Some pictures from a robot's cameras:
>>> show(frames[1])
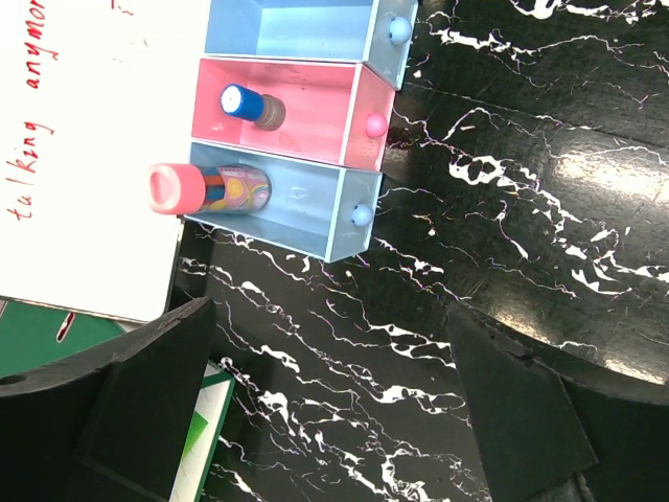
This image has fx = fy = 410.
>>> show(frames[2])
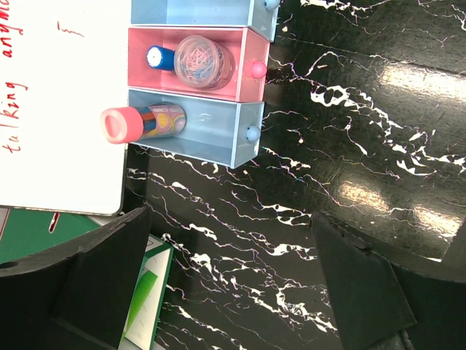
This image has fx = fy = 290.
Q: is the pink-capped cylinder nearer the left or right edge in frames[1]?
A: Left.
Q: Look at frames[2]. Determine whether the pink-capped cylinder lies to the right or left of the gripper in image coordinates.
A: Left.
